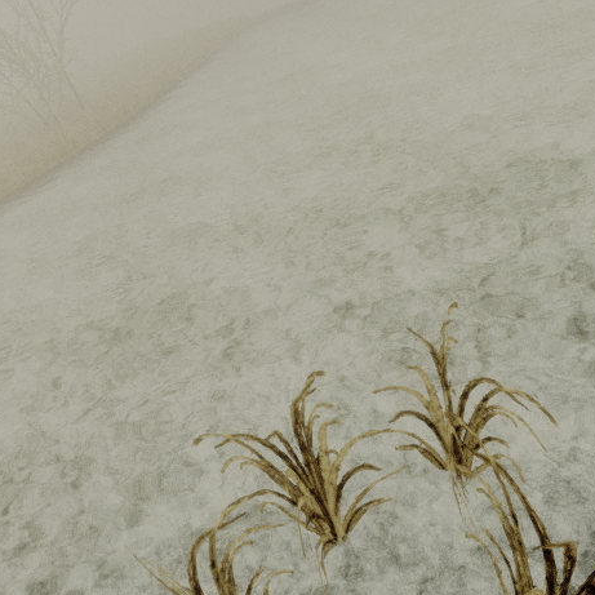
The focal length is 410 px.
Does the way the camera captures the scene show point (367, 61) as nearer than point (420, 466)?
No

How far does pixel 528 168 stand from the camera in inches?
239

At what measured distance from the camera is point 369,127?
349 inches

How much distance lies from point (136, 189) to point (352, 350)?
25.7 ft

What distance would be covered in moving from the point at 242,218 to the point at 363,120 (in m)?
4.02

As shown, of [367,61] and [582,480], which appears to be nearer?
[582,480]

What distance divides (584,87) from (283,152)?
546 cm

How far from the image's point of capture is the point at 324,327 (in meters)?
4.68

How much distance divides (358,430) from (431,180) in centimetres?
440

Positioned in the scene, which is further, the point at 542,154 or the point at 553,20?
the point at 553,20

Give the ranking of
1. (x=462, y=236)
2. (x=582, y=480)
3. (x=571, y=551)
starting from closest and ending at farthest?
(x=571, y=551)
(x=582, y=480)
(x=462, y=236)

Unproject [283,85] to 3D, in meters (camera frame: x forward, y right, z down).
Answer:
(13.67, -0.53, -7.00)

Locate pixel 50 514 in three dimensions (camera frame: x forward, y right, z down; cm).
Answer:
(370, -233, 204)

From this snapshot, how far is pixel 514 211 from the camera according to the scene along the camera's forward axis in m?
5.42

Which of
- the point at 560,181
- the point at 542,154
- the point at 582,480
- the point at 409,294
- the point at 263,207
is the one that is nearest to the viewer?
the point at 582,480

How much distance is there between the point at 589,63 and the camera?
828cm

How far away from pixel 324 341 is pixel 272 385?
2.45 ft

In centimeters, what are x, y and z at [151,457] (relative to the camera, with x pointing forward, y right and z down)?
(392, -144, 156)

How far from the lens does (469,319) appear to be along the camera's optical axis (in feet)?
14.0

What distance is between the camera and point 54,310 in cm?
651

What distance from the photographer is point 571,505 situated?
287 centimetres
